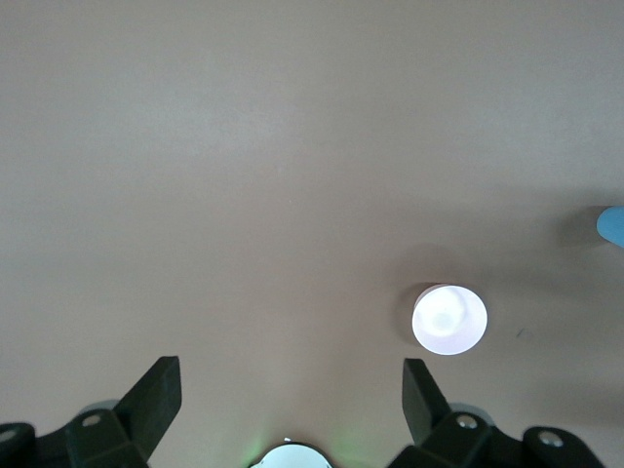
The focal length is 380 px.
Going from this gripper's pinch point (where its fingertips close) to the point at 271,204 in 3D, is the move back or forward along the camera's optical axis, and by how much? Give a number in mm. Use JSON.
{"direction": "forward", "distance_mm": 468}

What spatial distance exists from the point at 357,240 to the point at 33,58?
1.976 feet

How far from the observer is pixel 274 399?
705mm

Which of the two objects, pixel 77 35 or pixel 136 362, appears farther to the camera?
pixel 136 362

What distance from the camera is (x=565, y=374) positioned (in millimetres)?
662

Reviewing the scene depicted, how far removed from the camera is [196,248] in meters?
0.654

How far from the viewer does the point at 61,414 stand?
0.739m

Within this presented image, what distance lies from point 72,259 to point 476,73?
0.747 meters

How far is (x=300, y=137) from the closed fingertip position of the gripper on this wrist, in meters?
0.496

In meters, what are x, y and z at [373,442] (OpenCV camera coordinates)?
(0.112, 0.387, 0.712)

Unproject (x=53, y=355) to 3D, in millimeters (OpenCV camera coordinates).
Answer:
(-499, 223, 713)

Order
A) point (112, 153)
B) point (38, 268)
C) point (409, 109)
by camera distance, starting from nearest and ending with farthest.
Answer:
1. point (409, 109)
2. point (112, 153)
3. point (38, 268)

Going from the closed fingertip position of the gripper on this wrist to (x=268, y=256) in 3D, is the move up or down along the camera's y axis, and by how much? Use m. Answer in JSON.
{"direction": "up", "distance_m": 0.030}

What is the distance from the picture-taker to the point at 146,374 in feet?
0.441

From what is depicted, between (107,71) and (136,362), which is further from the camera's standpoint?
(136,362)

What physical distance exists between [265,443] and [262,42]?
714 millimetres

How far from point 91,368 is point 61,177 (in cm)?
35.8

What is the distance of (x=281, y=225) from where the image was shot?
2.093 ft

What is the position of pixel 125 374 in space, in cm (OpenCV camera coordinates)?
(-36.1, 26.0, 71.3)

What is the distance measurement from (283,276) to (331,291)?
8.8 centimetres

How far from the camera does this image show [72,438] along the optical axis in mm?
101

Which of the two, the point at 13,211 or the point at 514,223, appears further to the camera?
the point at 13,211

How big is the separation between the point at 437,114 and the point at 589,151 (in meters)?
0.245

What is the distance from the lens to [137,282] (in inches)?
26.52

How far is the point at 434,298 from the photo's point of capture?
0.636 meters

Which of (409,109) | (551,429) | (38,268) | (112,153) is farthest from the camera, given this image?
(38,268)

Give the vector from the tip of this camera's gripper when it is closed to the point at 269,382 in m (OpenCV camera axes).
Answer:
(-0.074, 0.206, 0.535)
